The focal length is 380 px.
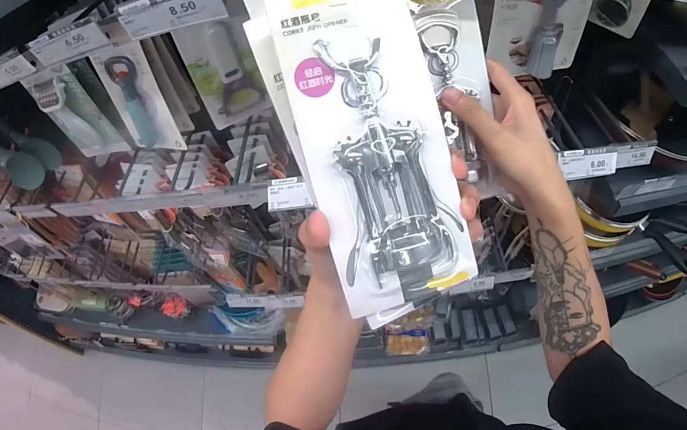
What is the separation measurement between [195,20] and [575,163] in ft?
1.582

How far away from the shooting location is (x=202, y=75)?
16.30 inches

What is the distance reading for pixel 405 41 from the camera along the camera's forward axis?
220 mm

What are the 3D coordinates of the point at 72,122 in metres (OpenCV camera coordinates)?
(-0.396, -0.120, 0.443)

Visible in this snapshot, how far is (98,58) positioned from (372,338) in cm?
126.8

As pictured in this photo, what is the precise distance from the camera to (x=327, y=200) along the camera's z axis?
0.750 ft

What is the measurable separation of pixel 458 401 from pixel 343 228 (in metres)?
0.618

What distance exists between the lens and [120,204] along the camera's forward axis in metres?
0.505

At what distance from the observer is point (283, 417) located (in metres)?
0.378

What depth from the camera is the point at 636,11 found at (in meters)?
0.366

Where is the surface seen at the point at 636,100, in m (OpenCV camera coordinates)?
(0.590, -0.207, 0.575)

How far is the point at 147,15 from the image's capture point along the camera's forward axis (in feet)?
0.859

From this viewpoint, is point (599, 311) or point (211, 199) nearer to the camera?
point (599, 311)

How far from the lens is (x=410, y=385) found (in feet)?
3.291

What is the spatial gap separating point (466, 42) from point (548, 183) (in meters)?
0.147

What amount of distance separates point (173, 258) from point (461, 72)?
0.832 m

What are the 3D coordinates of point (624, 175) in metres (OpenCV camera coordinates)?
(0.491, -0.053, 0.535)

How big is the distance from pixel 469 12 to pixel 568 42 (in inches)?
7.74

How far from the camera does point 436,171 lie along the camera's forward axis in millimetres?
234
